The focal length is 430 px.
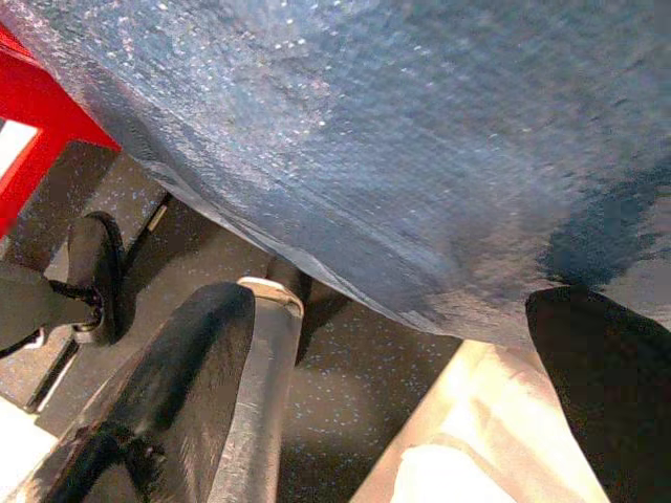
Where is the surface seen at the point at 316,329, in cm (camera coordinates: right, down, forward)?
(-2.9, 12.0, 61.8)

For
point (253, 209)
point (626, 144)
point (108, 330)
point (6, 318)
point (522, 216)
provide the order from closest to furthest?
1. point (626, 144)
2. point (522, 216)
3. point (253, 209)
4. point (6, 318)
5. point (108, 330)

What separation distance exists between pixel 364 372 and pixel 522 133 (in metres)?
0.589

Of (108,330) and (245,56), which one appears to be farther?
(108,330)

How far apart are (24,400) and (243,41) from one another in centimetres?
75.4

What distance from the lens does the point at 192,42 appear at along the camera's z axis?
81mm

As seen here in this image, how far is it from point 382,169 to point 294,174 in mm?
28

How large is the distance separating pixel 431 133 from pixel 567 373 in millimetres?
56

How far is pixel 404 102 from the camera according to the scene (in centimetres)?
6.8

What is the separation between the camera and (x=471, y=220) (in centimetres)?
8.9

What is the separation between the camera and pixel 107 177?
1.977 ft

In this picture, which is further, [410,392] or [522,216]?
[410,392]

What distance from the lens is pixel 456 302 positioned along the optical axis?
0.142 m

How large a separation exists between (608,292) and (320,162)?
2.87 inches

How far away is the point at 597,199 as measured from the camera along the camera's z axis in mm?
72

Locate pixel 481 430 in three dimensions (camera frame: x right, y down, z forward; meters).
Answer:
(0.100, 0.125, 0.289)

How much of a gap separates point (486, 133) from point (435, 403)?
0.615 meters

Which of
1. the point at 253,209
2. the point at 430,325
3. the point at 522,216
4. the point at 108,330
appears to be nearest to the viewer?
the point at 522,216

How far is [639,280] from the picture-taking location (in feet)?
0.296

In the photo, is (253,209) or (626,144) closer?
(626,144)

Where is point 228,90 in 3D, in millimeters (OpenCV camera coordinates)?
(-22, -33, 88)

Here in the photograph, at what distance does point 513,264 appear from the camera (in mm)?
100

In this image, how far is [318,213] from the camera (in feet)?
0.404
